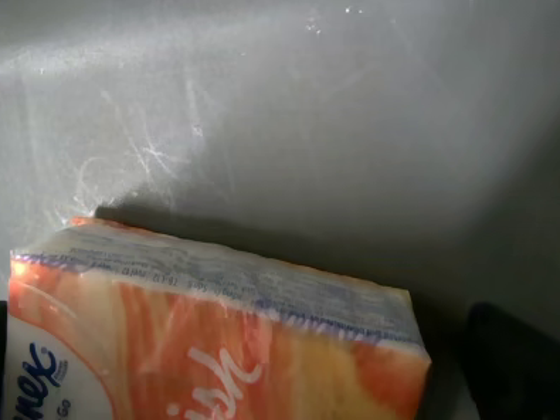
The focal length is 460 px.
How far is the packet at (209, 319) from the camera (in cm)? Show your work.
Real span ≈ 6.9 cm
Endpoints: (9, 319), (414, 319)
Span in the image = 414 - 9 = 405 px
Depth = focal length × real span / span in the image = 460 × 6.9 / 405 = 7.8 cm
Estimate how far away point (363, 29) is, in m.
0.09
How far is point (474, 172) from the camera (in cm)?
8.8
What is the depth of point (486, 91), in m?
0.09
